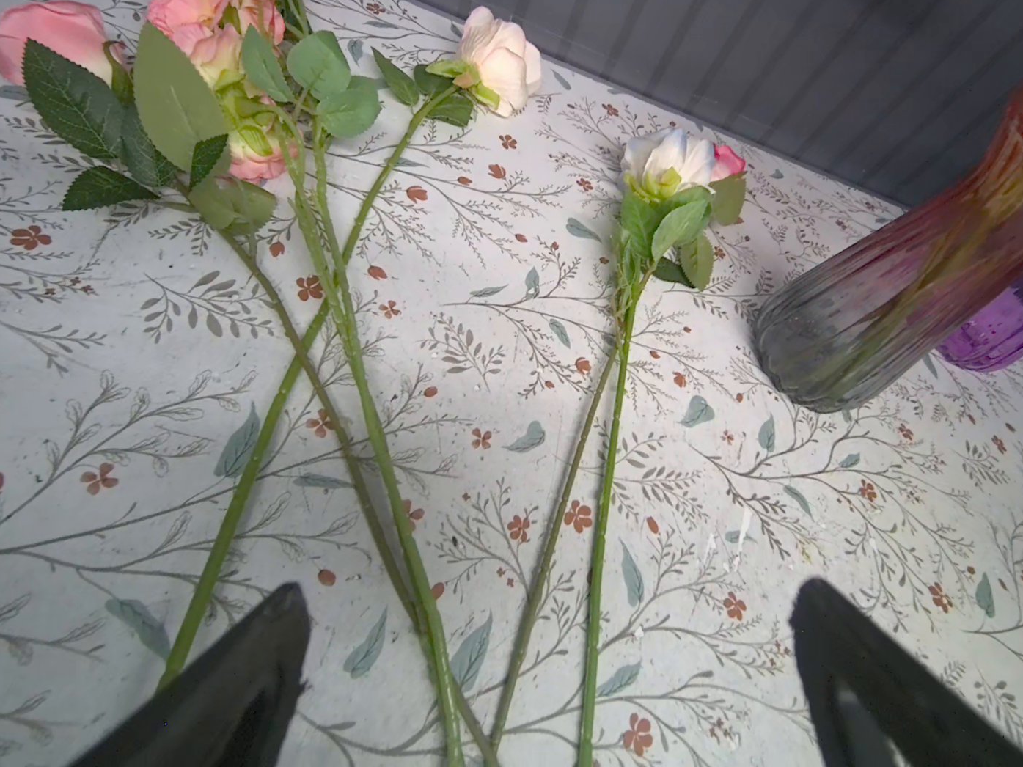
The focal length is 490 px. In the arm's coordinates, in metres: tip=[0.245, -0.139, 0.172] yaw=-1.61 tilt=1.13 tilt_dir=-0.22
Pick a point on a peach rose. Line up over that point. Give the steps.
Peach rose: at (63, 26)
Spot straight below the gripper: (414, 670)
Offset right in the image ≈ -0.234 m
Offset up in the image ≈ 0.264 m
Image right, in the arm's axes = (cos(yaw), sin(yaw)) = (cos(-1.61), sin(-1.61)) = (-0.039, -0.999)
Image up, in the arm's axes = (-sin(yaw), cos(yaw)) = (0.999, -0.039)
Move = offset right · image right + offset up · image up = -0.234 · (-0.039, -0.999) + 0.264 · (0.999, -0.039) = (0.273, 0.223) m
Target = tip + move = (0.245, -0.139) + (0.273, 0.223) = (0.518, 0.084) m
Distance to move = √(0.273² + 0.223²) = 0.353 m
Lined up before the move (within 0.02 m)? 0.353 ≥ 0.02, so no
